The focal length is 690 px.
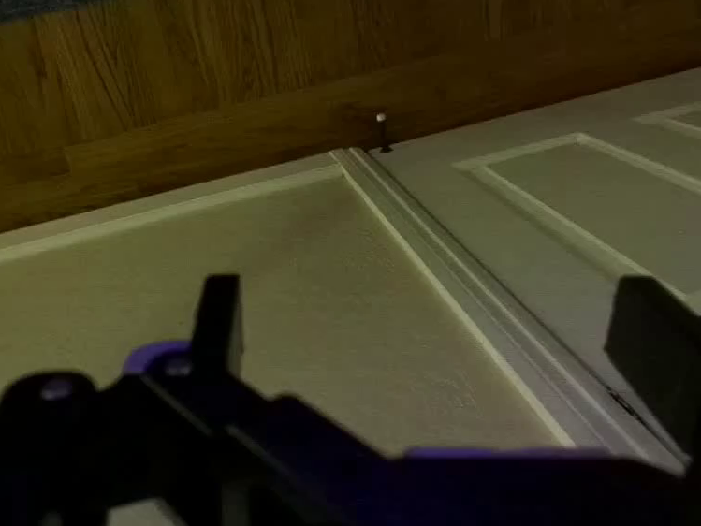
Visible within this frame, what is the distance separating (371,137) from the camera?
1.400 m

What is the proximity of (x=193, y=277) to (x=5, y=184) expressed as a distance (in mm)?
519

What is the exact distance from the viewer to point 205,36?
1246 mm

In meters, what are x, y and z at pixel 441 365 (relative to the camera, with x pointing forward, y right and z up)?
(0.722, 0.093, -0.106)

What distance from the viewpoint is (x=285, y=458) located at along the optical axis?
8.6cm

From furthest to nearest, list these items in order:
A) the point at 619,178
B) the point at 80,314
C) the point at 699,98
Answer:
the point at 699,98 > the point at 619,178 > the point at 80,314

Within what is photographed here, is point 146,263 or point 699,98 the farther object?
point 699,98

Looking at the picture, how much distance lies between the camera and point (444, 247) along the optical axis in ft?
3.076

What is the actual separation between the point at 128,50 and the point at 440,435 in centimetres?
94.3

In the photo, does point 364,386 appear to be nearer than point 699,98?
Yes

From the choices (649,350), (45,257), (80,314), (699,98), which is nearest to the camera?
(649,350)

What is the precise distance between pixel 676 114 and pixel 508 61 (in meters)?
0.327

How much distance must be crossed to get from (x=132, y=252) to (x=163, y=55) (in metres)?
0.378

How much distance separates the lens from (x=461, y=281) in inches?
33.54

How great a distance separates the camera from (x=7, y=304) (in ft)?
3.400

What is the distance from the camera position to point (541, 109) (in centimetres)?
144.8

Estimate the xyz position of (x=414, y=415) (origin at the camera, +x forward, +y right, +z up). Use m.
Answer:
(0.658, 0.059, -0.143)

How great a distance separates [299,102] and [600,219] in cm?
63.5

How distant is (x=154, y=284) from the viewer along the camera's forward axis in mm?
1018

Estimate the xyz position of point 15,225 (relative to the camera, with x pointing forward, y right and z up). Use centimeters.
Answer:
(129.9, -65.6, 7.4)

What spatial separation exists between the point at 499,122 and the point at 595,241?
582 millimetres

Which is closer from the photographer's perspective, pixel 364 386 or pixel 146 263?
pixel 364 386

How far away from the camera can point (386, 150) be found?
4.533ft
